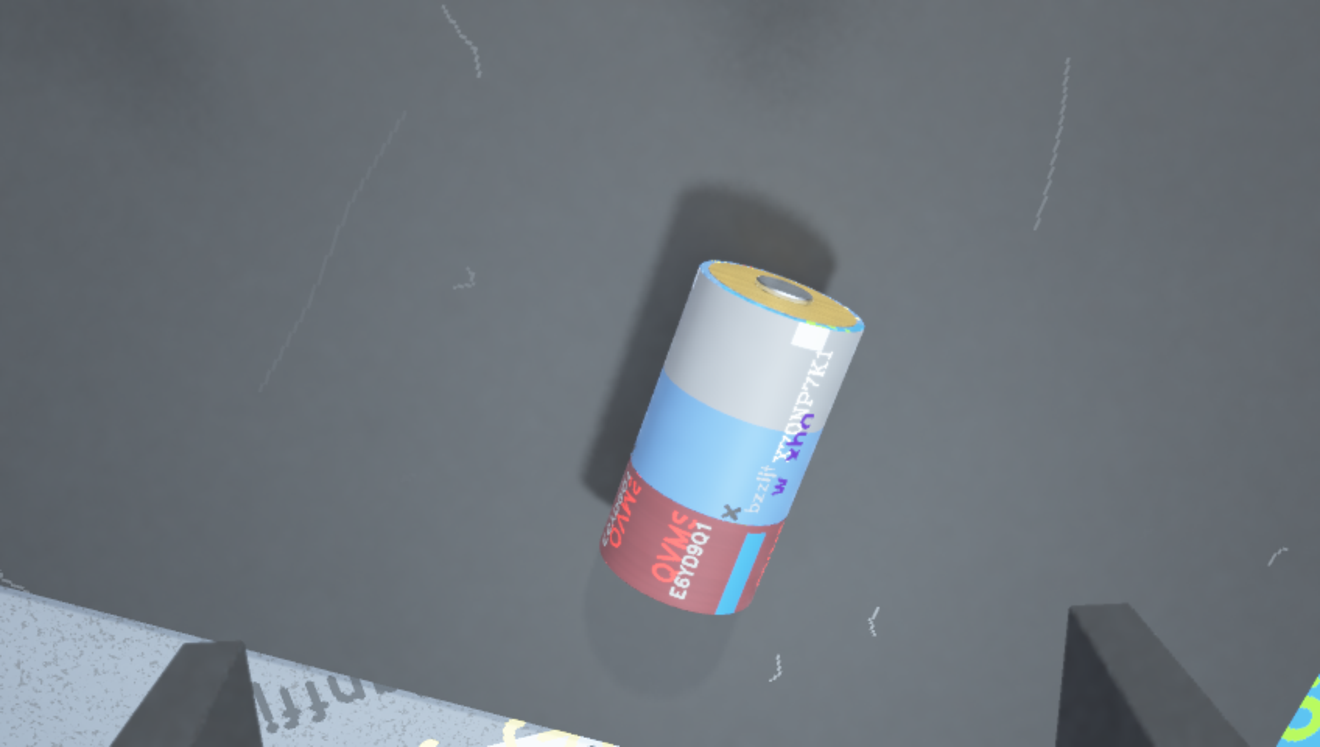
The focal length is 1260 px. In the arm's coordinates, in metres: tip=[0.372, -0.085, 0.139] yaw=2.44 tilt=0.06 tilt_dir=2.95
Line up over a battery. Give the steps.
Battery: at (727, 438)
Going straight down, the gripper lands at: (615, 359)
Error right in the picture ≈ 0.019 m
Error up in the picture ≈ -0.005 m
Picture right, in the arm's axes = (cos(yaw), sin(yaw)) = (cos(2.44), sin(2.44)) = (-0.764, 0.645)
Picture up, in the arm's axes = (-sin(yaw), cos(yaw)) = (-0.645, -0.764)
Move = error right · picture right + error up · picture up = 0.019 · (-0.764, 0.645) + (-0.005) · (-0.645, -0.764) = (-0.011, 0.016) m
Goal = tip + move = (0.372, -0.085) + (-0.011, 0.016) = (0.361, -0.069) m
Length of the move = √((-0.011)² + 0.016²) = 0.019 m
Lined up before the move (within 0.02 m)? 0.019 < 0.02, so yes
